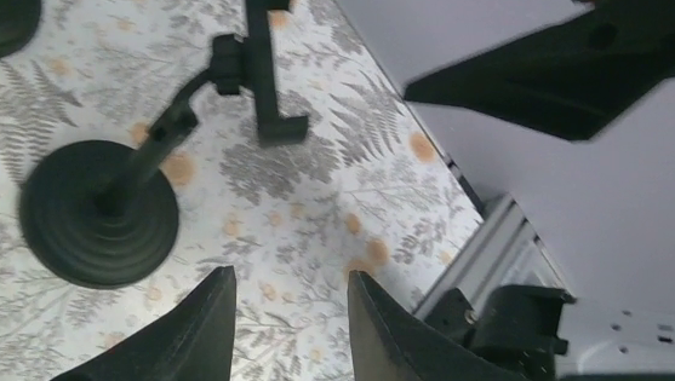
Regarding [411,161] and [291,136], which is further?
[411,161]

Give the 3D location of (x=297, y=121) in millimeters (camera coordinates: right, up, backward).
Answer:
(-18, 29, -225)

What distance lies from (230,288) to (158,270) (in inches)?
10.78

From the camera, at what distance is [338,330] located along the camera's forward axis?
465 millimetres

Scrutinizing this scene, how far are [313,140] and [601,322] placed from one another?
305 mm

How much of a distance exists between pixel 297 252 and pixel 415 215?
0.580 feet

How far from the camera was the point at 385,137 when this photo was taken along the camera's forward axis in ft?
2.027

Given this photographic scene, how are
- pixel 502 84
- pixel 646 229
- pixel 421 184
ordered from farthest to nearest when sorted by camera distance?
pixel 646 229
pixel 421 184
pixel 502 84

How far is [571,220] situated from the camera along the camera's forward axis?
0.712 metres

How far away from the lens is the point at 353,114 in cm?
59.6

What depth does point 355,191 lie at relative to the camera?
54.9 cm

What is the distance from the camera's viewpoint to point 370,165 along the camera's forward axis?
58.0 cm

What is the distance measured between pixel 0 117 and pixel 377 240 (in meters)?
0.352

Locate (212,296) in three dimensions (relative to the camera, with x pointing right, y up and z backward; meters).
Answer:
(-0.028, -0.024, -0.114)

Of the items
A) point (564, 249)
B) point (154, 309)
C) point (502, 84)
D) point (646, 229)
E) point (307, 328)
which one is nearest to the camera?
point (502, 84)

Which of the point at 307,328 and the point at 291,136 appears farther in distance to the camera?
the point at 307,328

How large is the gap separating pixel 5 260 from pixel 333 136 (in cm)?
33.8

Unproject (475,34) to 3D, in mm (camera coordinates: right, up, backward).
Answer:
(171, 194, -670)

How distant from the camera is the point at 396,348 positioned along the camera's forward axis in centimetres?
8.8

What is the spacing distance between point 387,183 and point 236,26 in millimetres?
231

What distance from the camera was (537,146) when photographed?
0.689 m

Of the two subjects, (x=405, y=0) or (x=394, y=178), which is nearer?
(x=394, y=178)

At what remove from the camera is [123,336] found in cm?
34.8
